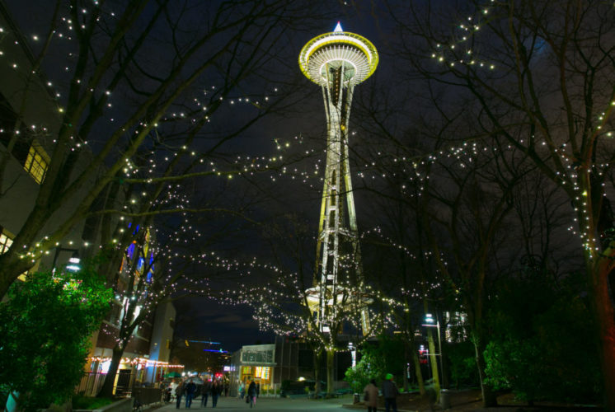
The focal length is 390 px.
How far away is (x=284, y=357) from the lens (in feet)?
113

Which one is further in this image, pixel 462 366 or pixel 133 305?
pixel 462 366

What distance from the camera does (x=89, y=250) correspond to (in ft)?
60.7

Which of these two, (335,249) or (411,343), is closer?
(411,343)

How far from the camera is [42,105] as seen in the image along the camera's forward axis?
11727 millimetres

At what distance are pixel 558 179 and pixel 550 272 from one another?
1034 cm

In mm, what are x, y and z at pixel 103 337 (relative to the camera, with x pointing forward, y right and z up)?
(22250, -11545, -7440)

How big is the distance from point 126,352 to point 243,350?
32.7 ft

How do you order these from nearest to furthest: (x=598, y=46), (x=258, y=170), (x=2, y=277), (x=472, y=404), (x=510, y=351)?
(x=2, y=277), (x=258, y=170), (x=598, y=46), (x=510, y=351), (x=472, y=404)

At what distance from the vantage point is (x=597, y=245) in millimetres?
8828

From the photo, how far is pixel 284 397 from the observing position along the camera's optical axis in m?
29.6

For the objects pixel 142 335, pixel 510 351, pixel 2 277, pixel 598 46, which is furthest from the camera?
pixel 142 335

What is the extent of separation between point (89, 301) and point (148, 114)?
3935 millimetres

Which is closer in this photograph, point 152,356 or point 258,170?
point 258,170

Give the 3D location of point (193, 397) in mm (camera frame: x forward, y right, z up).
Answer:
(19578, -5684, -9543)

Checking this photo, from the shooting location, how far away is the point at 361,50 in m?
37.4

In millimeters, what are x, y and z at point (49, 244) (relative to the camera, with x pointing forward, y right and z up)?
(5387, -3529, -525)

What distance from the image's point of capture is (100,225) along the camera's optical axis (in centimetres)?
1955

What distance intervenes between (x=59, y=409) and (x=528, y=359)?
37.0 feet

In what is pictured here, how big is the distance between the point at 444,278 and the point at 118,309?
75.9 ft

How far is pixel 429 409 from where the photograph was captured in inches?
541

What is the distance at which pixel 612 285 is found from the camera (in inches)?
485

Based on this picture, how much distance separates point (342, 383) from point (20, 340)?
34032 millimetres
